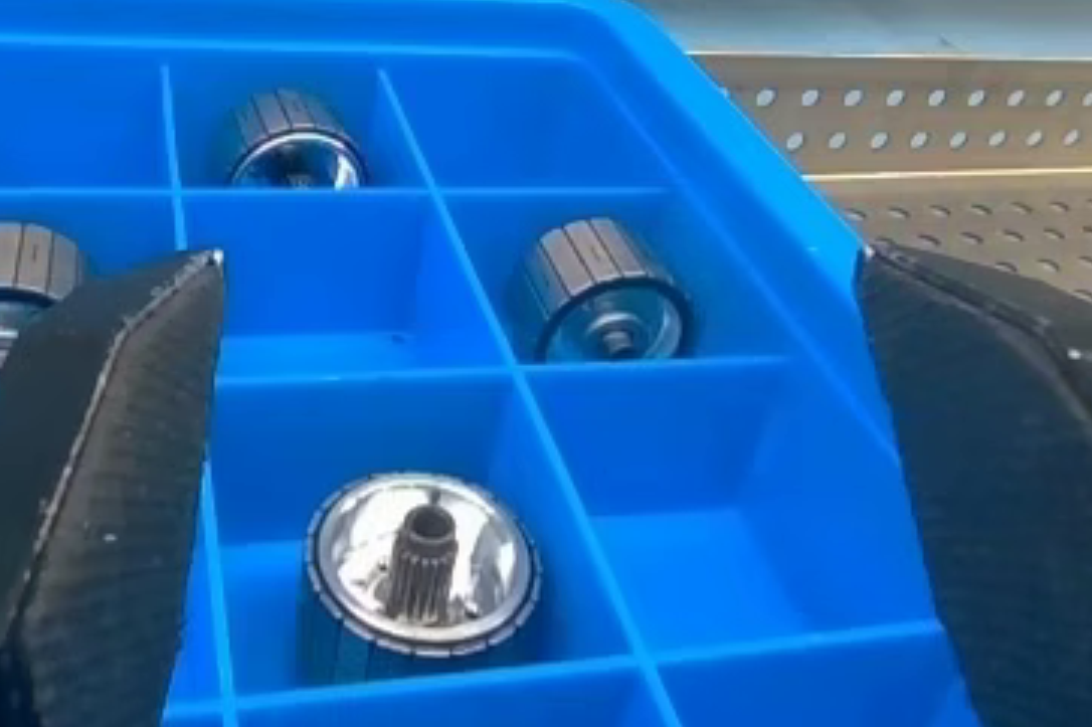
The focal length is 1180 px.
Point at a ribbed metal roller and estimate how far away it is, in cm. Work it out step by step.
Pixel: (592, 297)
Opposite edges: (514, 289), (680, 289)
Apparent size = 680 - 514 = 166 px
Real size ~ 3.2 cm
Distance = focal length * real size / apparent size = 1180 * 3.2 / 166 = 22.7 cm
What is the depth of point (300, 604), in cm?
17.1
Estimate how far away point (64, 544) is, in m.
0.07
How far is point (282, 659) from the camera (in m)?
0.18
